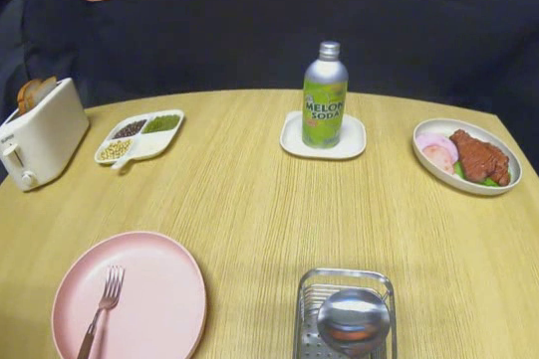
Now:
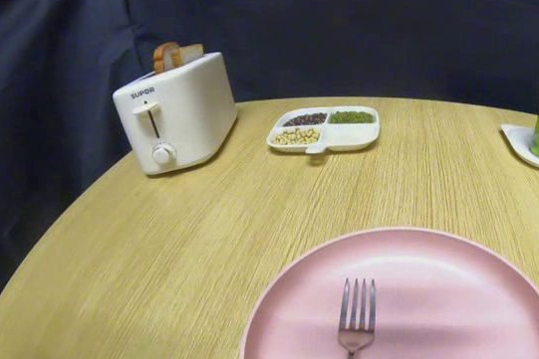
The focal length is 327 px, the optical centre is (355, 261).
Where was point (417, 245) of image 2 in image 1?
[148, 241]
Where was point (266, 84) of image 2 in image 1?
[130, 80]
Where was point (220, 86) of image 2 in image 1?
[69, 110]
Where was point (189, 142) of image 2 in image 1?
[44, 166]
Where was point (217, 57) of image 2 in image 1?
[67, 84]
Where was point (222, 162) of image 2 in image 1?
[68, 175]
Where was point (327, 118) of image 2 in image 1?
[144, 127]
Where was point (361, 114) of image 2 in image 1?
[172, 118]
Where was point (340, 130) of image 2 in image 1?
[147, 139]
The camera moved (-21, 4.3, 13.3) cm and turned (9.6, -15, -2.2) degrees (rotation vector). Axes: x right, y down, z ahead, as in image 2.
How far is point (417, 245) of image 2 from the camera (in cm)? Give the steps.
Match in image 1: (148, 241)
Lens distortion: too large to triangulate
Depth by eye ≈ 26.9 cm
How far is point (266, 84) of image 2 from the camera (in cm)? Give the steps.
Match in image 1: (130, 80)
Lens distortion: too large to triangulate
Depth by eye ≈ 70.3 cm
